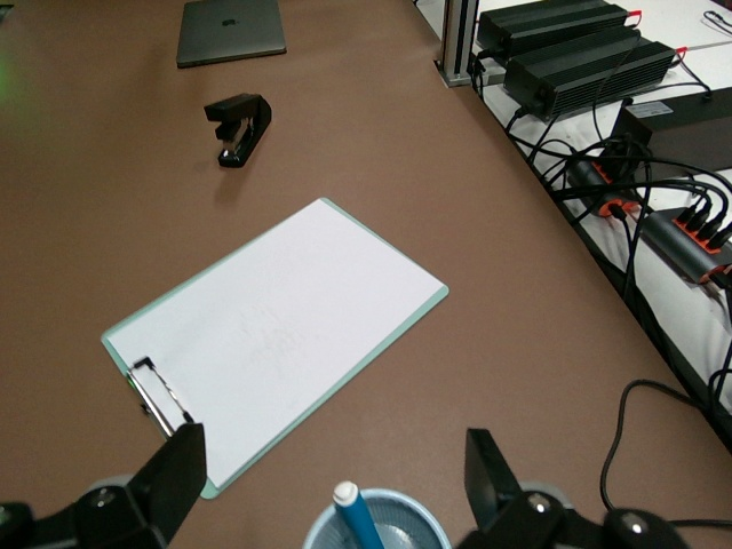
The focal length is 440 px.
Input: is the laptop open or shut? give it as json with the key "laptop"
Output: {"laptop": "shut"}
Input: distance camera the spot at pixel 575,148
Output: 65.4 cm
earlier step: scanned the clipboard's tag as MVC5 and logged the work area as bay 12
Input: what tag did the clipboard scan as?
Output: the clipboard's tag scanned as MVC5.
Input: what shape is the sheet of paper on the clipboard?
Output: rectangular
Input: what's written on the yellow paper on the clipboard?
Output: the paper is white, and looks blank
